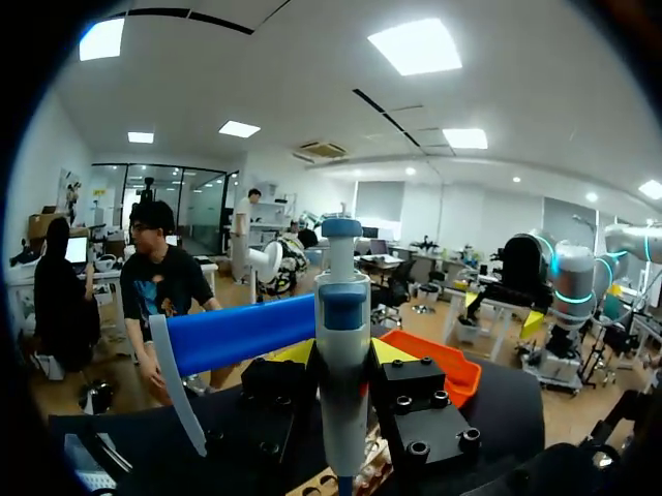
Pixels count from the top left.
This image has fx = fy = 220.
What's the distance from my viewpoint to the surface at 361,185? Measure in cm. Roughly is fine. About 632 centimeters.
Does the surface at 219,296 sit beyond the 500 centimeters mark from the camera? nope
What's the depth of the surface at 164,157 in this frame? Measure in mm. 3600 millimeters.
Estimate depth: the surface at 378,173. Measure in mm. Depth: 5021 millimeters.
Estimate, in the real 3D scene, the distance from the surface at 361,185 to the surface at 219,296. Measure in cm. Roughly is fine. roughly 504 centimeters
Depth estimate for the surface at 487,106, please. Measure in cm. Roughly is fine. Estimated at 149 centimeters.
